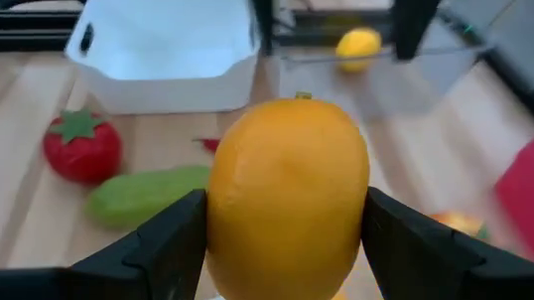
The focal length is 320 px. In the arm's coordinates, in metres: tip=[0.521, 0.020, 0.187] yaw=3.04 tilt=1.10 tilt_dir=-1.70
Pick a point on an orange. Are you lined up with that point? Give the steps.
Orange: at (288, 207)
Where the gripper would land, going straight down: (284, 204)
Gap right in the image ≈ -0.002 m
Gap up in the image ≈ -0.011 m
Image right, in the arm's axes = (cos(yaw), sin(yaw)) = (cos(3.04), sin(3.04)) = (-0.995, 0.101)
Image up, in the arm's axes = (-sin(yaw), cos(yaw)) = (-0.101, -0.995)
Move = gap right · image right + gap up · image up = -0.002 · (-0.995, 0.101) + (-0.011) · (-0.101, -0.995) = (0.003, 0.011) m
Target = tip + move = (0.521, 0.020) + (0.003, 0.011) = (0.524, 0.031) m
Distance to move = √(0.003² + 0.011²) = 0.011 m
Lined up (within 0.02 m)? 0.011 < 0.02, so yes
